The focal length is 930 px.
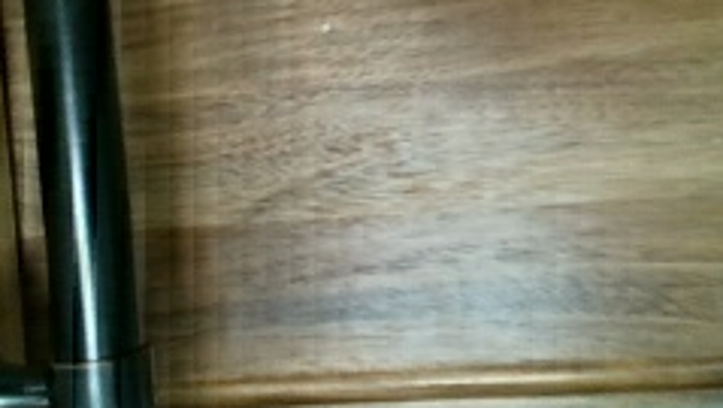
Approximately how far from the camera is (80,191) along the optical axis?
235 mm

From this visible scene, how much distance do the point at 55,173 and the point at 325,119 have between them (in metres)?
0.091

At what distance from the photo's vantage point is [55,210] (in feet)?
0.774

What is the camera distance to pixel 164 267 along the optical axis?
1.005 ft

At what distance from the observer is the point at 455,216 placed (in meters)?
0.293

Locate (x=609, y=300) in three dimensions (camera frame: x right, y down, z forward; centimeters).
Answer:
(7.6, 2.9, 28.9)

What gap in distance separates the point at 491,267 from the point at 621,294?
4.0 centimetres

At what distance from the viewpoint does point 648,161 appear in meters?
0.284

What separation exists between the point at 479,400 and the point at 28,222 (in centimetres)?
15.6

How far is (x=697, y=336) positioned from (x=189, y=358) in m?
0.159

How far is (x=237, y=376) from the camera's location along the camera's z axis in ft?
1.002

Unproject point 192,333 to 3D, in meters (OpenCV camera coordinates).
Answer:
(-0.055, 0.042, 0.306)

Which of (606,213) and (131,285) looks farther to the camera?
(606,213)

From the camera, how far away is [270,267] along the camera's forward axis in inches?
11.88

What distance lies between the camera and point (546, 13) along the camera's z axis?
0.285 metres

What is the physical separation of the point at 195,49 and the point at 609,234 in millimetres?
144

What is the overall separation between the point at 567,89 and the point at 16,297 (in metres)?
0.186

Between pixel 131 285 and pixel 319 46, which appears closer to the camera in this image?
pixel 131 285

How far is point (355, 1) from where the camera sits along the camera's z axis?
0.962ft

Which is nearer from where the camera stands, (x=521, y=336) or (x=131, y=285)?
(x=131, y=285)

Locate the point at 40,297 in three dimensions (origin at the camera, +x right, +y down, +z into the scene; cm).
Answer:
(-10.3, 3.0, 30.5)
